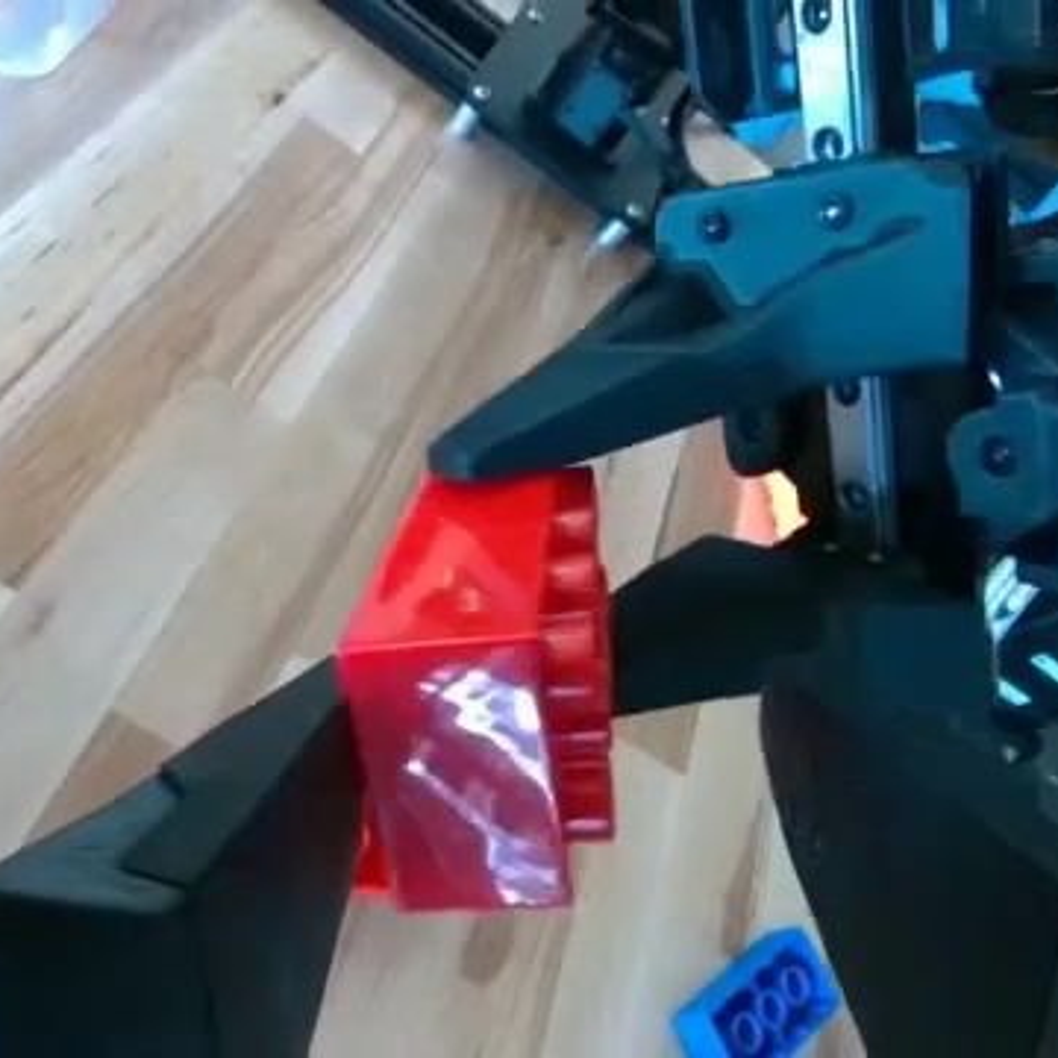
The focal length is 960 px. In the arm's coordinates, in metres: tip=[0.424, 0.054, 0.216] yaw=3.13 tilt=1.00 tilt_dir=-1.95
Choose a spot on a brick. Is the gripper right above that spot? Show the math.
Brick: at (483, 692)
Spot straight below the gripper: (585, 703)
Gap right in the image ≈ -0.017 m
Gap up in the image ≈ -0.004 m
Image right, in the arm's axes = (cos(yaw), sin(yaw)) = (cos(3.13), sin(3.13)) = (-1.000, 0.012)
Image up, in the arm's axes = (-sin(yaw), cos(yaw)) = (-0.012, -1.000)
Move = gap right × image right + gap up × image up = -0.017 × (-1.000, 0.012) + (-0.004) × (-0.012, -1.000) = (0.017, 0.004) m
Goal = tip + move = (0.424, 0.054) + (0.017, 0.004) = (0.441, 0.058) m
Length of the move = √(0.017² + 0.004²) = 0.017 m
Lined up (within 0.02 m)? 0.017 < 0.02, so yes
